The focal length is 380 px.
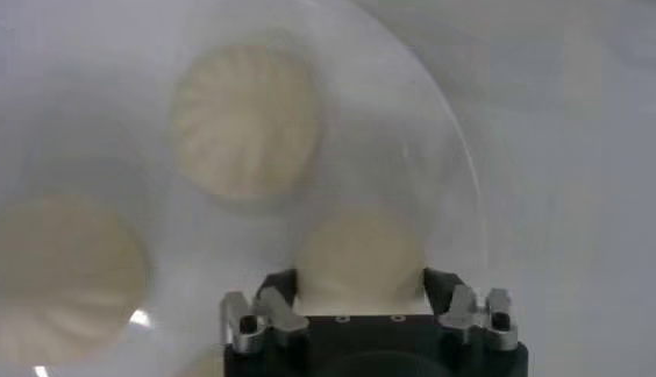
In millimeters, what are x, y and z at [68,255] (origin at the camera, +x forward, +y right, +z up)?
(198, -132, -34)

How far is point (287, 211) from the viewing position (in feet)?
0.733

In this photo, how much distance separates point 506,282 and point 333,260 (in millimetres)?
129

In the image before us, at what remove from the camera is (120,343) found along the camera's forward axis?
20.8 cm

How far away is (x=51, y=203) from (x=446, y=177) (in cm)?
21.7

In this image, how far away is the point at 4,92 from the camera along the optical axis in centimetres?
18.3

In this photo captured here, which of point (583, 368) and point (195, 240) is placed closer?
point (195, 240)

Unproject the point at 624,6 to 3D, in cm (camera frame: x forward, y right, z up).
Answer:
(27.7, 22.2, 13.7)

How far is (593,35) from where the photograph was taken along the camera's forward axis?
0.893 feet

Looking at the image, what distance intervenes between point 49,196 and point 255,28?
0.443 ft

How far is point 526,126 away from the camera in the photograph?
0.261m

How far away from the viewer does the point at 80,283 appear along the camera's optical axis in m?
0.199

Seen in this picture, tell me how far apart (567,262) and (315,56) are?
0.231 m

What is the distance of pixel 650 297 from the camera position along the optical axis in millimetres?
294

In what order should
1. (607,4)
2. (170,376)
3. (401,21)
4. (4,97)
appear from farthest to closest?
1. (607,4)
2. (401,21)
3. (170,376)
4. (4,97)

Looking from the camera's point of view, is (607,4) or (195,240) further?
(607,4)

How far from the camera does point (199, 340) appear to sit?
22.0 cm
